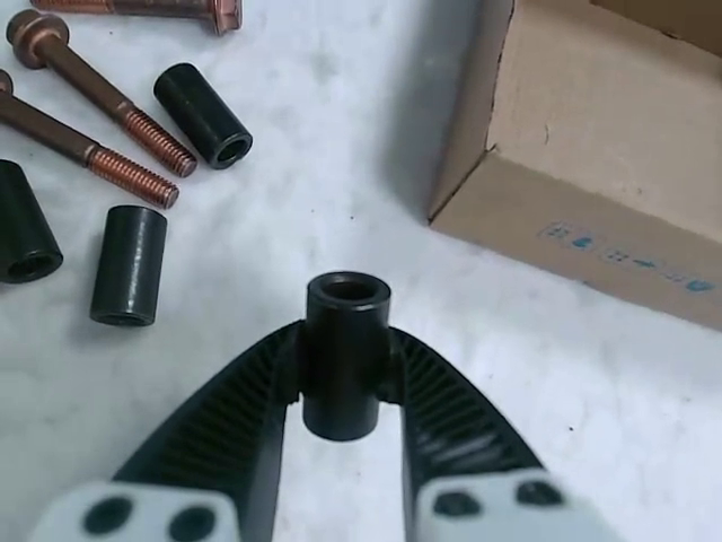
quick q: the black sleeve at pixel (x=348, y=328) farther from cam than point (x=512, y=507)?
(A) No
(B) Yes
B

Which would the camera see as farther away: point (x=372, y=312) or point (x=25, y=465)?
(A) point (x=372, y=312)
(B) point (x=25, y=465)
B

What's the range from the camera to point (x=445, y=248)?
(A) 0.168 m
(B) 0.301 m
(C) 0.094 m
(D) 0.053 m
A

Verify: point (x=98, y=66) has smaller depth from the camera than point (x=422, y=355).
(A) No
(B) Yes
A

